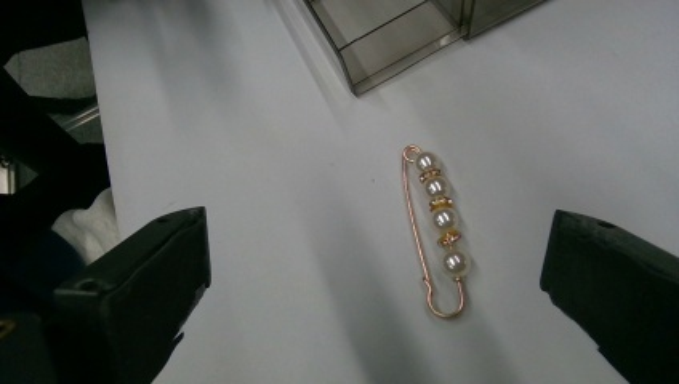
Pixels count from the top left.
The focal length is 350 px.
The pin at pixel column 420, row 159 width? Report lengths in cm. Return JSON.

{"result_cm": 1.7}

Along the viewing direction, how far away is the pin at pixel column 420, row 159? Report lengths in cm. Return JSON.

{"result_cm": 15.7}

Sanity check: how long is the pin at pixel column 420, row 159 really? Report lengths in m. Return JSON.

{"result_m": 0.073}

